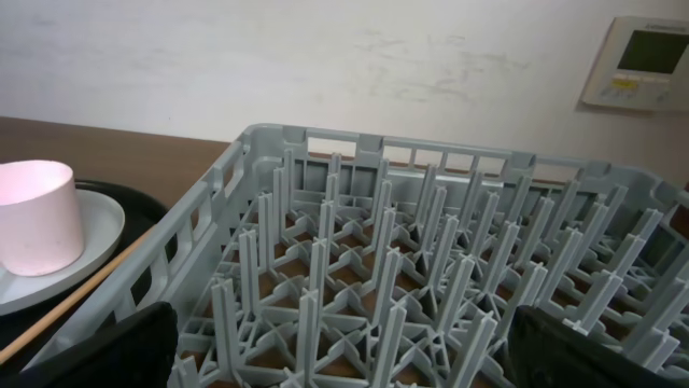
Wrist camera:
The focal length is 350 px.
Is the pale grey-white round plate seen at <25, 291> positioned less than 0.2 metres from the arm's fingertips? no
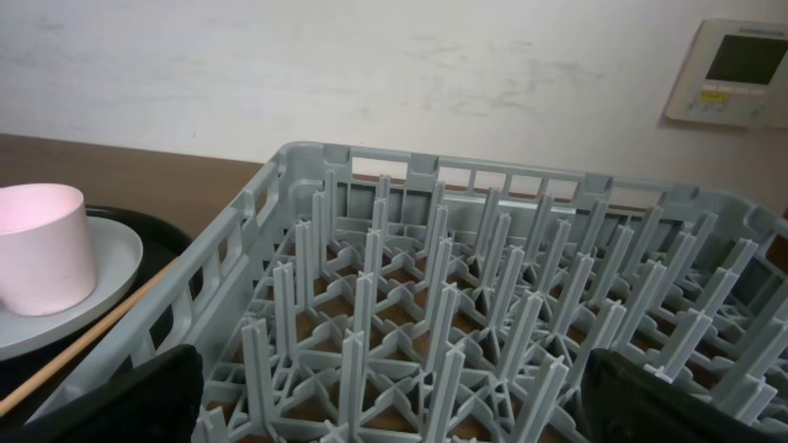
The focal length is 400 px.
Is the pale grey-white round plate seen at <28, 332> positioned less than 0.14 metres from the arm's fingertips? no
